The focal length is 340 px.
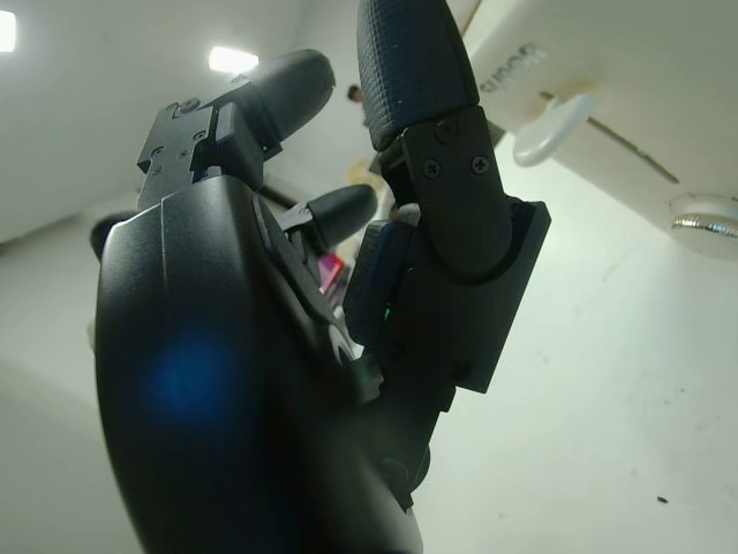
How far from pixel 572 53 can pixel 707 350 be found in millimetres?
153

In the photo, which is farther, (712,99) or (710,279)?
(710,279)

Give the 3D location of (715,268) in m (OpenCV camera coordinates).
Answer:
(0.181, 0.000, 0.170)

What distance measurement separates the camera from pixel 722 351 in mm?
151

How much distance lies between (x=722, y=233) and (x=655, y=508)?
12.2 cm

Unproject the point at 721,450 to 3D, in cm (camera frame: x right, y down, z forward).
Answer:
(14.9, 7.5, 13.4)

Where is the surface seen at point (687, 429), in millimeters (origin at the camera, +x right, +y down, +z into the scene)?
(148, 73, 150)

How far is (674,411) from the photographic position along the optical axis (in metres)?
0.159

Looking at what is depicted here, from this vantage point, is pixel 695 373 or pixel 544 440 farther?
pixel 544 440

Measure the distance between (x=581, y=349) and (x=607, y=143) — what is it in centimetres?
14.7

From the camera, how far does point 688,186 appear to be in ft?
0.423

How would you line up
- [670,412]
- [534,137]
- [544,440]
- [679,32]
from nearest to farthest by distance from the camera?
[679,32], [534,137], [670,412], [544,440]

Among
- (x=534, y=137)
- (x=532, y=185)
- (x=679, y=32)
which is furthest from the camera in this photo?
(x=532, y=185)

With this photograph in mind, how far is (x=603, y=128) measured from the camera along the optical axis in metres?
0.127

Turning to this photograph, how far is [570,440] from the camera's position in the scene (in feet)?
0.673

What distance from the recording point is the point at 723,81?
0.274ft

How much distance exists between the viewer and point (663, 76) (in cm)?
9.3

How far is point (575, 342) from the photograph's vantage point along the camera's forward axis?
0.234 metres

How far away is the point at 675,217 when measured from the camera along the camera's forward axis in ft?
0.493

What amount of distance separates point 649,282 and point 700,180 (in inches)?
4.05

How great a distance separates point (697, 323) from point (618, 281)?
0.059m

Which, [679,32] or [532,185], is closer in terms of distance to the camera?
[679,32]

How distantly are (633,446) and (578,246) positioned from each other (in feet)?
0.507
